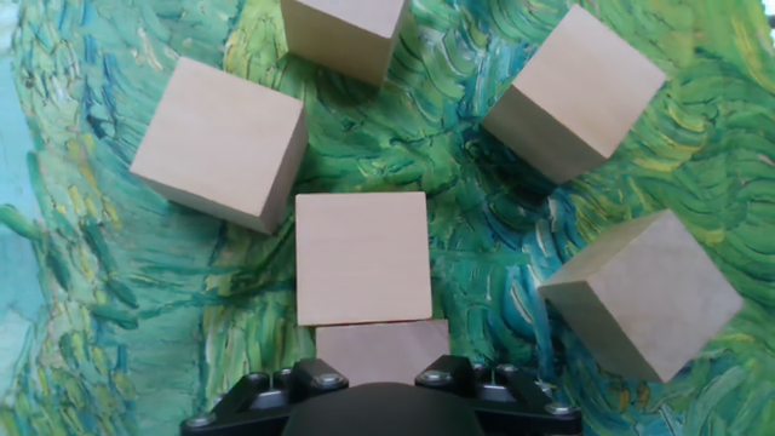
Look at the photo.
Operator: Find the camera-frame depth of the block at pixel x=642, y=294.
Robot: I'd say 0.256 meters.
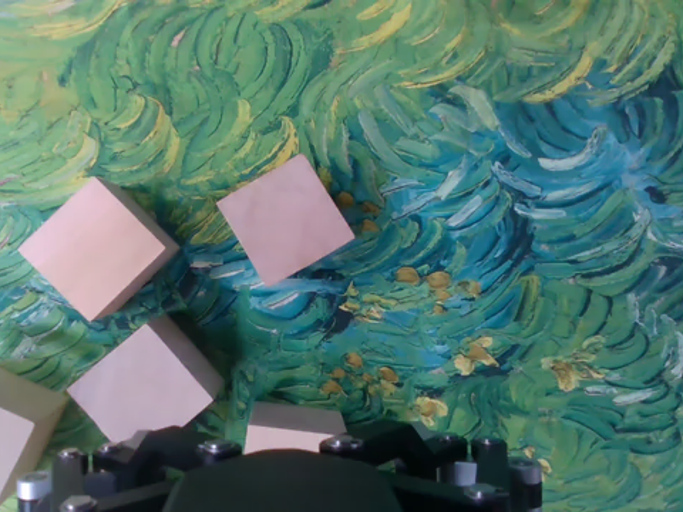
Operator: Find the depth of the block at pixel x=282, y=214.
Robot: I'd say 0.363 meters.
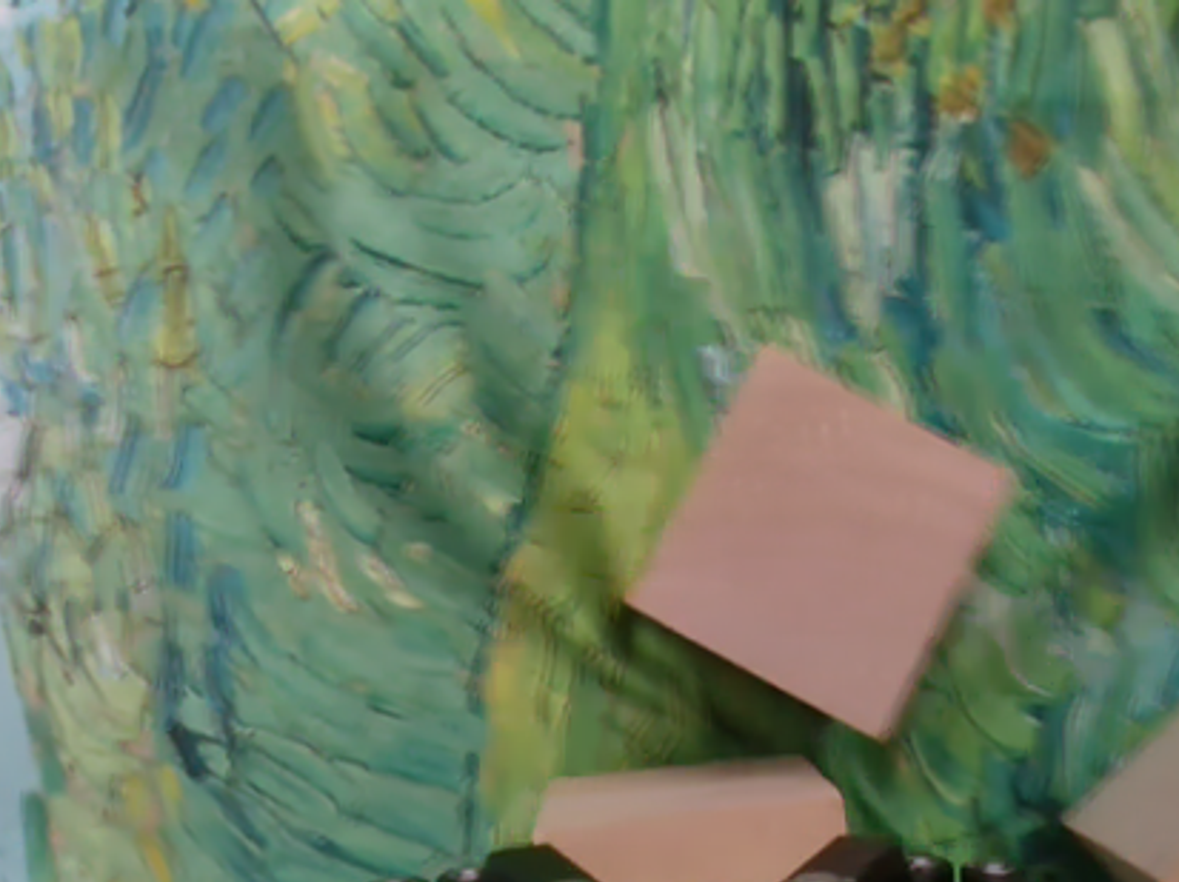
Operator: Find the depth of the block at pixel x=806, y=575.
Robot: I'd say 0.253 meters.
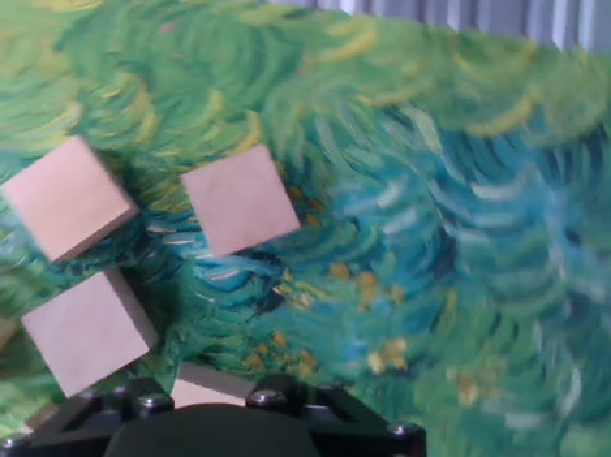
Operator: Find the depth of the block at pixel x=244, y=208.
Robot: I'd say 0.368 meters.
